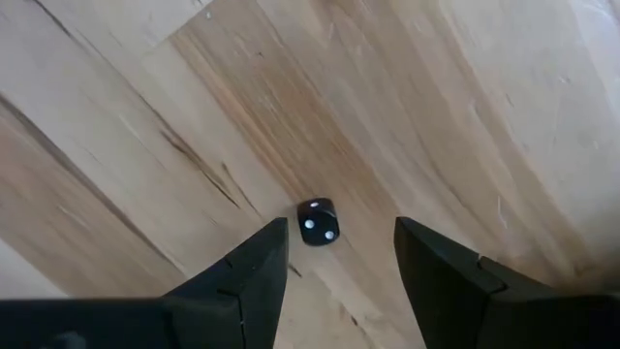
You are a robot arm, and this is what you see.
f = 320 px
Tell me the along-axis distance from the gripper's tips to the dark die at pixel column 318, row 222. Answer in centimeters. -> 0.6 centimeters
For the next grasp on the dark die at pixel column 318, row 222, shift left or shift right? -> Left
